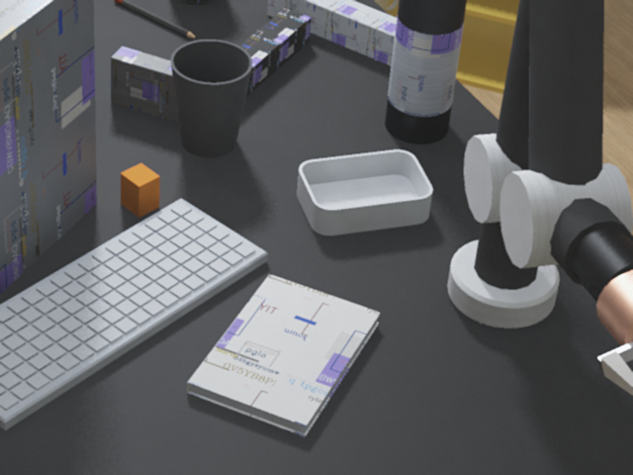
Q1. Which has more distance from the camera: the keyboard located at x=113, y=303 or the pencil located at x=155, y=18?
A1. The pencil lies farther out.

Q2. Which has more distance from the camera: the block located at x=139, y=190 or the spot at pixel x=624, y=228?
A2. The block located at x=139, y=190 lies farther out.

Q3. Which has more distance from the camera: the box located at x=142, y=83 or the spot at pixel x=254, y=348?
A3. The box located at x=142, y=83 lies farther out.

